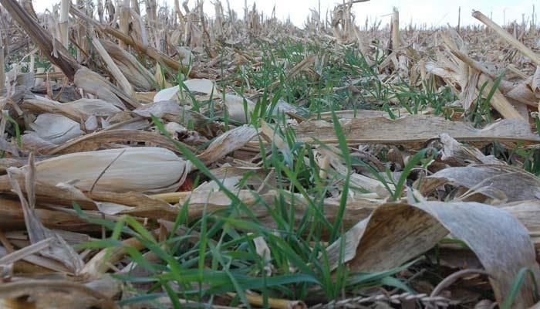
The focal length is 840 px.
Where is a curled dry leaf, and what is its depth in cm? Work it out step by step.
Position in the image: (36, 225)
Endpoints: (13, 168), (75, 273)
Span in pixels = √((75 - 13)² + (273 - 168)²) = 122 px
Real span ≈ 14.3 cm
Distance from the camera = focal length · real span / span in pixels = 840 · 14.3 / 122 = 98.5 cm
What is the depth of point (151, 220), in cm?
105.2
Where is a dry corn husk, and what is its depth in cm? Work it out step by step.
Position in the image: (190, 86)
Endpoints: (153, 97), (215, 85)
Span in pixels = √((215 - 153)² + (97 - 85)²) = 63 px
Real span ≈ 12.7 cm
Distance from the camera = focal length · real span / span in pixels = 840 · 12.7 / 63 = 169.3 cm
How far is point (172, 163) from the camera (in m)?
1.169
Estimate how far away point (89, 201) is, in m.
1.040
